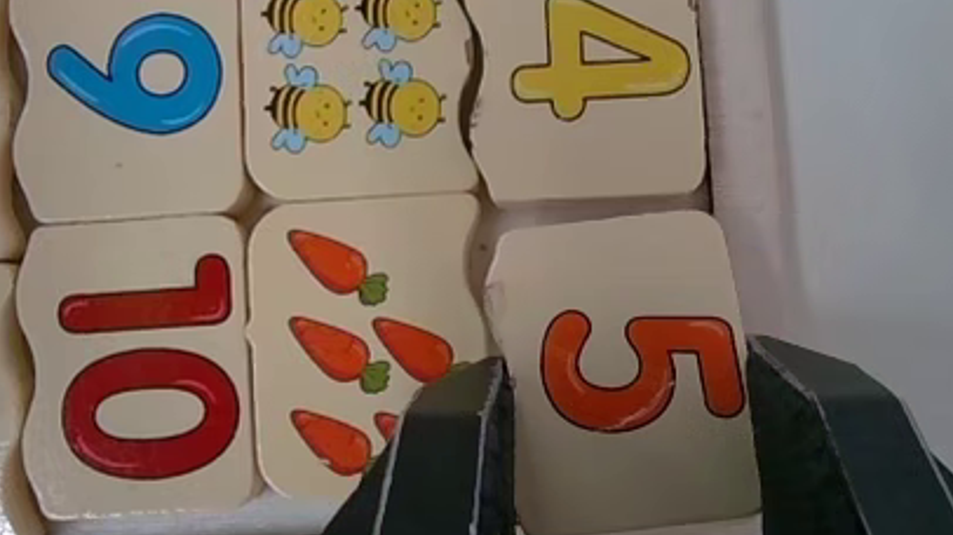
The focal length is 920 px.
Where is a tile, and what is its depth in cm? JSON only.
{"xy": [611, 313], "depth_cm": 10.0}
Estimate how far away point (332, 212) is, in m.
0.110
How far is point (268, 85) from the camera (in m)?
0.110
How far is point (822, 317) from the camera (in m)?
0.112
